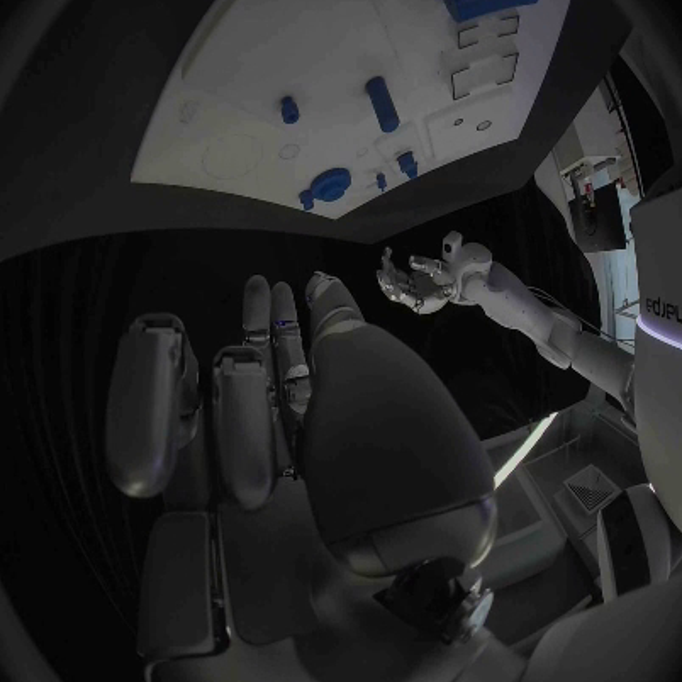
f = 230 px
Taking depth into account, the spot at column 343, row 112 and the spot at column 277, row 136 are 6.7 cm apart.
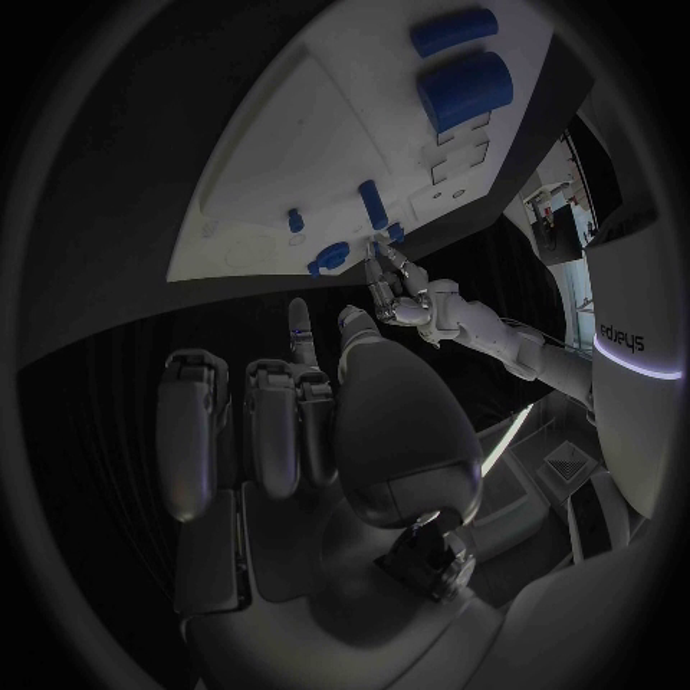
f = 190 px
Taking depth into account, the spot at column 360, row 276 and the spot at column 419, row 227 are 26.9 cm apart.
